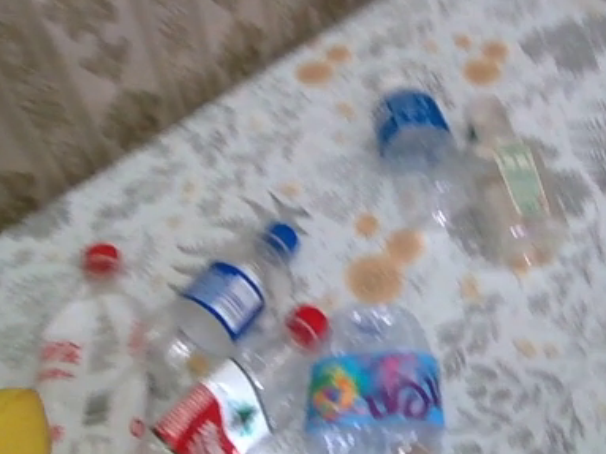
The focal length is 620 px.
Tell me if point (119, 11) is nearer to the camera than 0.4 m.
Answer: No
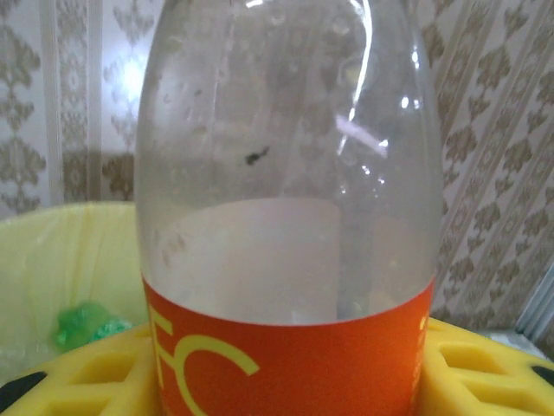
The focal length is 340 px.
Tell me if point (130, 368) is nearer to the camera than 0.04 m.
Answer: No
